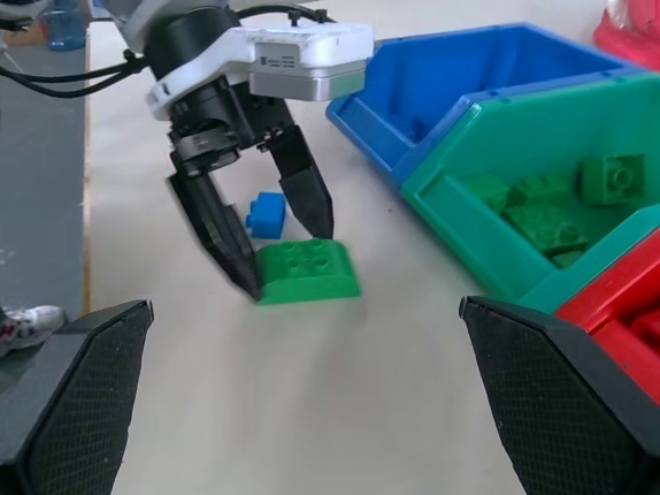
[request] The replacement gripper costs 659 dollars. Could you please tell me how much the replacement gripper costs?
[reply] 659 dollars
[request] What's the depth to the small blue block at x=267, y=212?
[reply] about 11.3 inches
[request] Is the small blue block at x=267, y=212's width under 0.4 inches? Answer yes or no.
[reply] no
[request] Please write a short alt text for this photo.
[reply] Robot gripper at work among toy blocks and coloured bins.
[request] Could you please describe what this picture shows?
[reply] A robotic gripper is reaching down to a green toy block on a pale tabletop, with a small blue block behind it and colourful plastic bins to the right.
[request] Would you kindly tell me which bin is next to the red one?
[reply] The green bin is next to the red bin.
